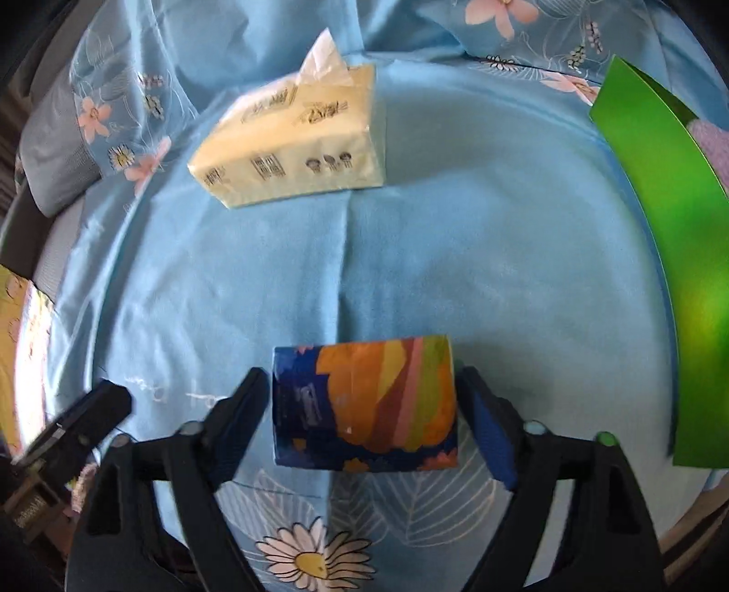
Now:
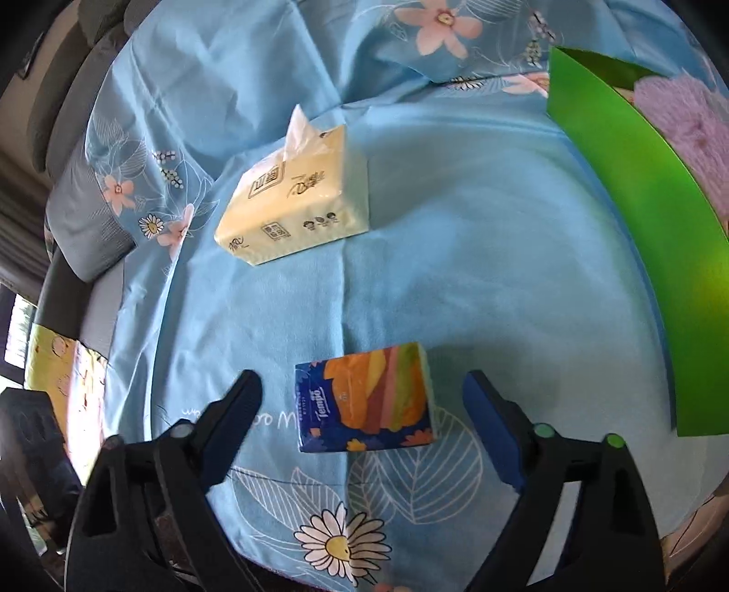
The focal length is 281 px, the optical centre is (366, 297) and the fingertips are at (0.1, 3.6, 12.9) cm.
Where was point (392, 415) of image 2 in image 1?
[408, 431]
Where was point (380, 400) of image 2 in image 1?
[394, 410]
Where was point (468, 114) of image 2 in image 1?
[508, 93]
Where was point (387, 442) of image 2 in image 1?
[397, 465]
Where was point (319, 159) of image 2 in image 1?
[341, 90]
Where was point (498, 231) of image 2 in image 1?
[532, 218]
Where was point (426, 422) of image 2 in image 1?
[452, 443]
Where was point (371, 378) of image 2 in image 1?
[384, 378]
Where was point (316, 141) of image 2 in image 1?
[340, 71]
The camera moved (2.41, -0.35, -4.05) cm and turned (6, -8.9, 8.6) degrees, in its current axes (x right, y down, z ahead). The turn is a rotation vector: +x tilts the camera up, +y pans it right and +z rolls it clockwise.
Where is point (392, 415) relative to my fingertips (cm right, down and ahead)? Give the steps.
Match in image 1: (408, 431)
Lens distortion: small
Without the rotation = (408, 431) rotated by (-6, 8.9, -8.6) degrees = (482, 464)
Shift in x = 482 - 392 = 90 px
Pixels from centre = 482 - 366 = 116 px
Depth = (focal length * move right - pixels from centre * move ahead) / shift = (281 * 2.41 - 116 * (-4.05)) / 90 = (677.21 - (-469.8)) / 90 = 1147.01 / 90 = 12.7 cm
Right of the camera ≈ 1.3 cm
Down from the camera ≈ 5.8 cm
Offset = (right, down, depth) - fingertips = (1.3, 5.8, 12.7) - (0.1, 3.6, 12.9) = (1.2, 2.2, -0.2) cm
Between the fingers? no
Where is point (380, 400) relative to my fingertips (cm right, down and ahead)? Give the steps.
Match in image 1: (394, 410)
Lens distortion: small
Without the rotation = (394, 410) rotated by (-6, 8.9, -8.6) degrees = (462, 441)
Shift in x = 462 - 380 = 82 px
Pixels from centre = 462 - 366 = 96 px
Depth = (focal length * move right - pixels from centre * move ahead) / shift = (281 * 2.41 - 96 * (-4.05)) / 82 = (677.21 - (-388.8)) / 82 = 1066.01 / 82 = 13.0 cm
Right of the camera ≈ 0.7 cm
Down from the camera ≈ 5.0 cm
Offset = (right, down, depth) - fingertips = (0.7, 5.0, 13.0) - (0.1, 3.6, 12.9) = (0.6, 1.4, 0.1) cm
Between the fingers? maybe
